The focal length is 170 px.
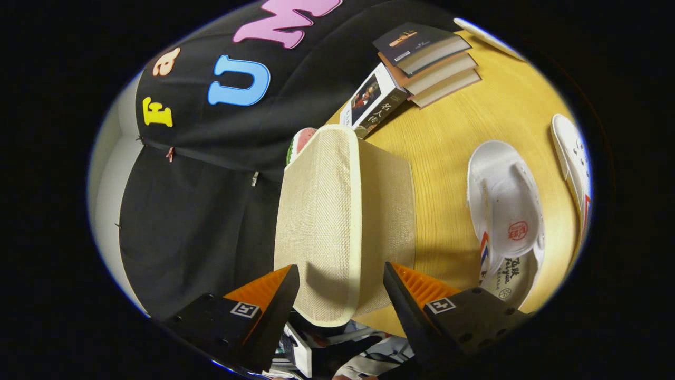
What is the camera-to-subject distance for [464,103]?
0.664ft

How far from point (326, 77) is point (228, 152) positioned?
78.5cm

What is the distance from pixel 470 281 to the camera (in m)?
0.156

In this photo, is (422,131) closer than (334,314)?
No

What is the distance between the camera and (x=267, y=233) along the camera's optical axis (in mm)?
1024

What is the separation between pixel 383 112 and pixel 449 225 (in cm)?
28.5

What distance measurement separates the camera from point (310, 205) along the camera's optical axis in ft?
0.615

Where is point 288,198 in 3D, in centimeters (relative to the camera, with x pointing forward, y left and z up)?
(26.9, 8.7, -0.3)

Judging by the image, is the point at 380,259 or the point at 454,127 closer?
the point at 380,259

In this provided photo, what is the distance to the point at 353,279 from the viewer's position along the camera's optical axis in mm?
136

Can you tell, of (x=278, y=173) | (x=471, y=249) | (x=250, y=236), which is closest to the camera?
(x=471, y=249)

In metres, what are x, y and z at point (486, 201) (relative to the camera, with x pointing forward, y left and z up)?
(0.162, -0.181, -0.007)

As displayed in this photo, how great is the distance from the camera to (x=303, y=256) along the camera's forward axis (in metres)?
0.179

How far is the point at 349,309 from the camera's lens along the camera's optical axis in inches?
4.96

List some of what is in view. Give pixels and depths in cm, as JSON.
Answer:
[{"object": "beige woven fabric lid", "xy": [321, 221], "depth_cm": 16.8}]

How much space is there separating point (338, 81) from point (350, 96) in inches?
4.07

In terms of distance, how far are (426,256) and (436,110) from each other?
0.998 ft

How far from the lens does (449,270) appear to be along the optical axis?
19.2 cm
